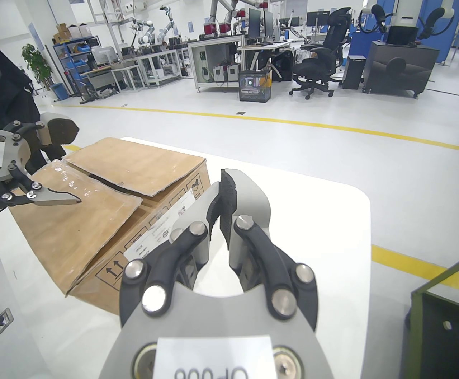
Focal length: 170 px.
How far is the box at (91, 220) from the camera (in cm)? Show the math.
Physical size ~ 24.9 cm
Opposite edges: (51, 277), (146, 145)
Size in pixels = sqrt((146 - 51)**2 + (277 - 145)**2) = 163 px
Depth = focal length * physical size / size in pixels = 170 * 24.9 / 163 = 26.0 cm
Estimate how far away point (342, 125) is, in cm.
187.3
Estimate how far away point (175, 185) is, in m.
0.254
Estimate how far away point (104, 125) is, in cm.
284.2
